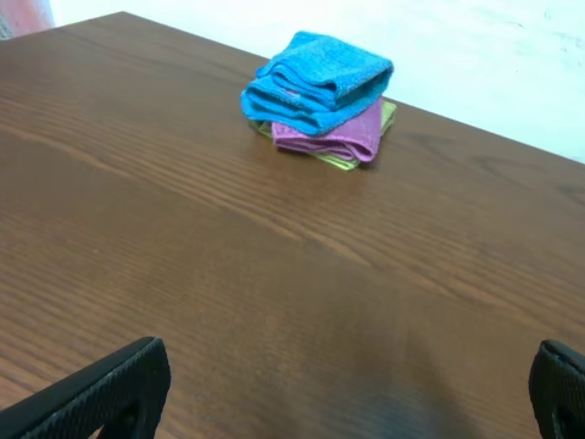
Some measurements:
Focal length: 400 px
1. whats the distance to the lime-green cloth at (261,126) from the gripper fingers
about 37.3 centimetres
